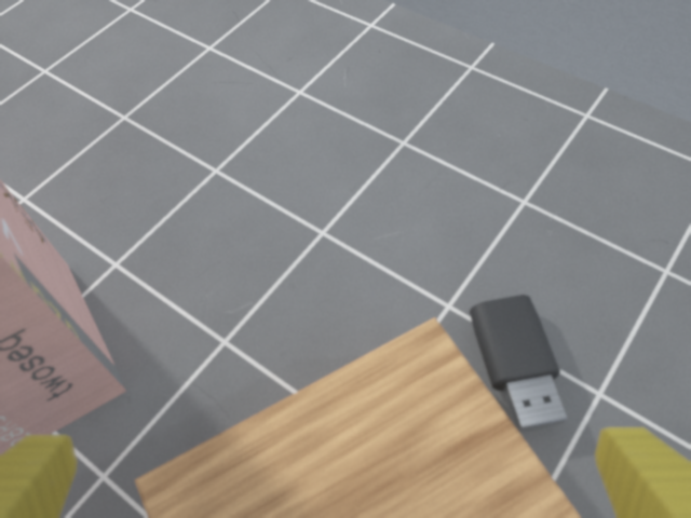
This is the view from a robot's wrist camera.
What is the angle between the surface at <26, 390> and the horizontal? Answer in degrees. 90
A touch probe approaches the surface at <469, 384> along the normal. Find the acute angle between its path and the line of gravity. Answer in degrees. 0
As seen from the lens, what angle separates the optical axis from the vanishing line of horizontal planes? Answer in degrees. 57
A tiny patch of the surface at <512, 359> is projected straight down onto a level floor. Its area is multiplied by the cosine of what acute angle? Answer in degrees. 0
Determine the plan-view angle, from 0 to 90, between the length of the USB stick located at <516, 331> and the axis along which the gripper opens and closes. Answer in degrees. 81
